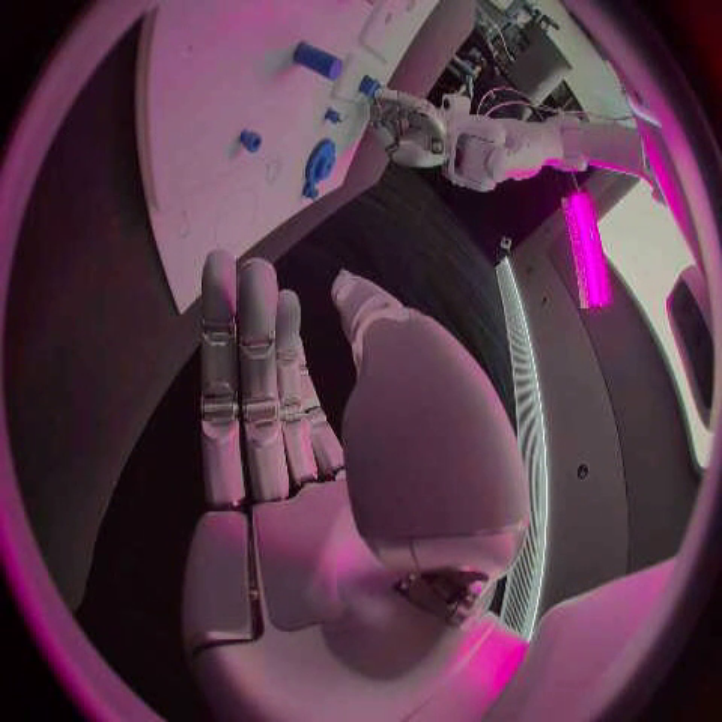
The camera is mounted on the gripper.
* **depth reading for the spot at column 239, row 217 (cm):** 18.4
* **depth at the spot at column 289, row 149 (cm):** 17.8
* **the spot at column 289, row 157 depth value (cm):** 18.9
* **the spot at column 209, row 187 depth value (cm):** 11.9
